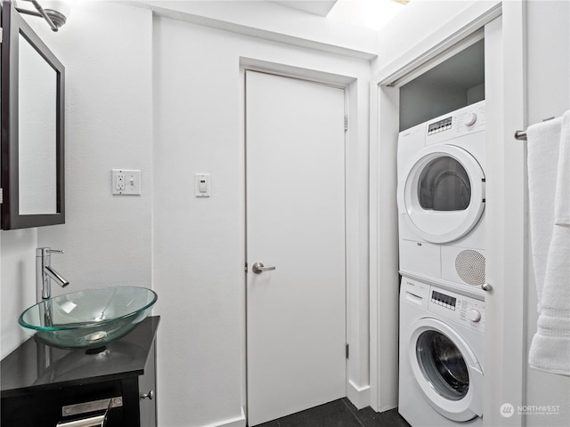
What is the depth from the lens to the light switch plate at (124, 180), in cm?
132.8
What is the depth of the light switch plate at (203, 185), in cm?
149.0
